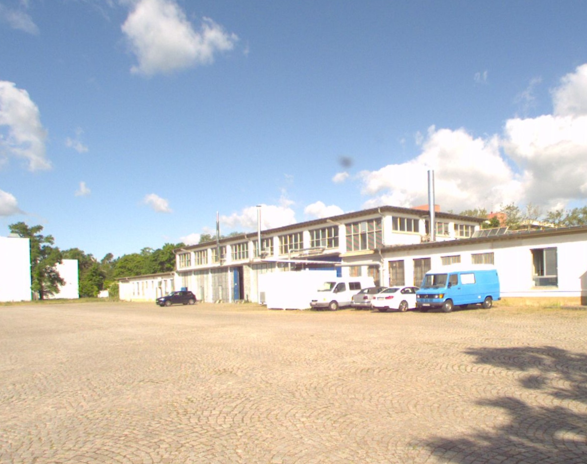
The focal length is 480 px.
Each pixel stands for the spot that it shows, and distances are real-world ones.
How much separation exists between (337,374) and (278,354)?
2.57 m

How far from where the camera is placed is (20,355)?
12.2 metres

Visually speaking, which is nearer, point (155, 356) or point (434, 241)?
point (155, 356)

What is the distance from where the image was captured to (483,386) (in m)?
7.08

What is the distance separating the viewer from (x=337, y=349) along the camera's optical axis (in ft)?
37.4

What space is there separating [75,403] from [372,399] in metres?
4.12

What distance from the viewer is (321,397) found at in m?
6.71

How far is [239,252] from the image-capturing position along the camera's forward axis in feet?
180

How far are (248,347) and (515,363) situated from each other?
6371 mm

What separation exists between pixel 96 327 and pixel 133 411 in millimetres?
18170

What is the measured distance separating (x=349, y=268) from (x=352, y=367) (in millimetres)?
31063

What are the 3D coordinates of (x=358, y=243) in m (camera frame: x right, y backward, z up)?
(5.35, -39.05, -0.97)

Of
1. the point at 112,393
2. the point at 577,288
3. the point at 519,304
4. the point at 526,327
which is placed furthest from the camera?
the point at 519,304

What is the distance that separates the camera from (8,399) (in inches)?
276

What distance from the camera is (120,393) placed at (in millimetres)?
7288

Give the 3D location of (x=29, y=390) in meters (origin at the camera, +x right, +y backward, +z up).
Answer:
(-4.03, -7.51, -2.42)

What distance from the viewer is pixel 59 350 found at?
42.8 feet

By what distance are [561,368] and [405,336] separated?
536 centimetres

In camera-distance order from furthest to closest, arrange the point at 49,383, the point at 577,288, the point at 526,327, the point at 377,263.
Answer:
1. the point at 377,263
2. the point at 577,288
3. the point at 526,327
4. the point at 49,383

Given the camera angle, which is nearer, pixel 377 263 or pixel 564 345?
pixel 564 345

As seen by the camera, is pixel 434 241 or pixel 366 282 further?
pixel 434 241

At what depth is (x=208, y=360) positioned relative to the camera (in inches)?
400

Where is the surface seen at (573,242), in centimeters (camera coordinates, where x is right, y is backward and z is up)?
(1512, -2481, -53)
